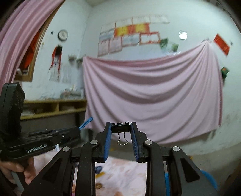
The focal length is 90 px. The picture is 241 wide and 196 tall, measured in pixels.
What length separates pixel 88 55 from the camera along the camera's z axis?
1.36 meters

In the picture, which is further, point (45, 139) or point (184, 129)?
point (184, 129)

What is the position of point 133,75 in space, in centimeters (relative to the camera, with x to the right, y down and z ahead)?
(15.4, -28.8, 102.1)

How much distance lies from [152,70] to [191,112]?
2.085 ft

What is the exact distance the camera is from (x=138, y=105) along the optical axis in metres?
1.02

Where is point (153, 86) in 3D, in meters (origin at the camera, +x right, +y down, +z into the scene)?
(0.370, -0.152, 0.953)

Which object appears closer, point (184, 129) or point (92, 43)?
point (184, 129)

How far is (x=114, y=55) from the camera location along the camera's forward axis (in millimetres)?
1176

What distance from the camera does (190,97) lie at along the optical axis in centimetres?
78.3

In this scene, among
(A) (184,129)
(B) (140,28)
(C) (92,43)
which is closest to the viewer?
(A) (184,129)

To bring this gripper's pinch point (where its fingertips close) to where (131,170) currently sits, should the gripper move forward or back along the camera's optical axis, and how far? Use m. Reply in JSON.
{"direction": "forward", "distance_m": 0.122}

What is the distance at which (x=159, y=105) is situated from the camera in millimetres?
931

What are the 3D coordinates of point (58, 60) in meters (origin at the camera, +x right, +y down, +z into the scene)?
(-0.894, -0.585, 1.041)

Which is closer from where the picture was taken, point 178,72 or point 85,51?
point 178,72

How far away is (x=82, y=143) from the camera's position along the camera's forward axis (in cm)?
128.3

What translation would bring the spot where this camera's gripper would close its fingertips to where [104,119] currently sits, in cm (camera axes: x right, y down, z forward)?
(-18.1, 18.8, 96.4)

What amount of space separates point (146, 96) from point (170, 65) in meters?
0.45

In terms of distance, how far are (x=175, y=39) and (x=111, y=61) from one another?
0.92m

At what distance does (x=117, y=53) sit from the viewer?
1159 mm

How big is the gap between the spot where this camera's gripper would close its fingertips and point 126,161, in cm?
26.8

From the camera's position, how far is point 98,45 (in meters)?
1.28

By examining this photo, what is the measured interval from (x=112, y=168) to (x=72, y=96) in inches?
41.78

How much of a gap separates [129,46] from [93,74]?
0.62m

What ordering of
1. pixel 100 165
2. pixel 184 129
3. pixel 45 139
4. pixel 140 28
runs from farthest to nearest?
pixel 140 28
pixel 184 129
pixel 100 165
pixel 45 139

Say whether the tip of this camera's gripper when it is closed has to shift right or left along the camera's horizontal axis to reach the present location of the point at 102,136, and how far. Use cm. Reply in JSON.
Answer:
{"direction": "left", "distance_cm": 1.9}

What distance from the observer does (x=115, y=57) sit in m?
1.17

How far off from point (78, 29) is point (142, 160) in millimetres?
2034
